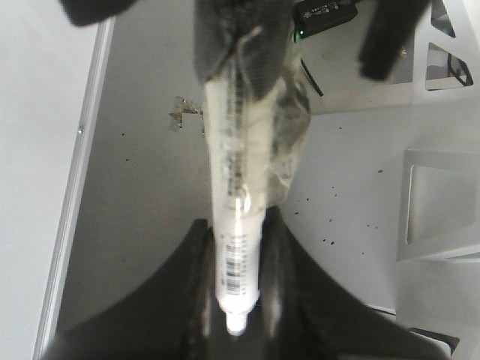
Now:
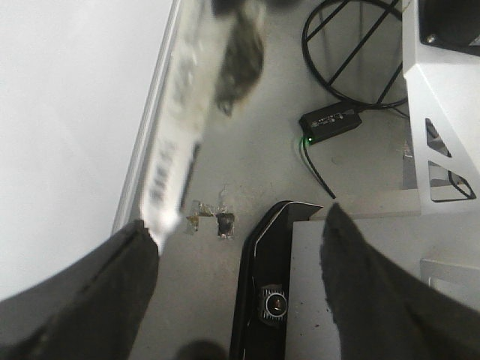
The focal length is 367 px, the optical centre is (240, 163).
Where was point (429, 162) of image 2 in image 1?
[430, 44]
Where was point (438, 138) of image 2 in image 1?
[444, 15]
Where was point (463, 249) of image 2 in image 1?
[450, 138]
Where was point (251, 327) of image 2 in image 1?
hidden
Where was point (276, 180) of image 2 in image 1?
hidden
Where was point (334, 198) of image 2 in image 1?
[322, 95]
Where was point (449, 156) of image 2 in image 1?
[453, 36]
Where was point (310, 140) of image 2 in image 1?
[301, 33]
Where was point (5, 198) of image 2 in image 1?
out of view
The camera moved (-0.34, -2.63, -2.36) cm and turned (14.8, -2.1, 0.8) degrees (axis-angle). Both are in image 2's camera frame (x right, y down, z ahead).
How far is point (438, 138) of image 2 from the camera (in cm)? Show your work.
Same point in image 1: (444, 15)
Lens distortion: small
With the camera's turn undone = (444, 15) rotated by (-14.8, 2.1, -0.8) degrees = (446, 112)
Disparity in y = 112 - 138 = -26 px
Pixels from centre = 112 - 163 = -51 px
Depth = (focal length * move down - pixels from centre * move ahead) / disparity = (367 * (-2.63) - (-51) * (-2.36)) / (-26) = (-965.21 - 120.36) / (-26) = -1085.57 / (-26) = 41.8 cm
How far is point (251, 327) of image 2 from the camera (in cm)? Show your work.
Same point in image 1: hidden, so can't triangulate
Estimated depth: about 90.5 cm
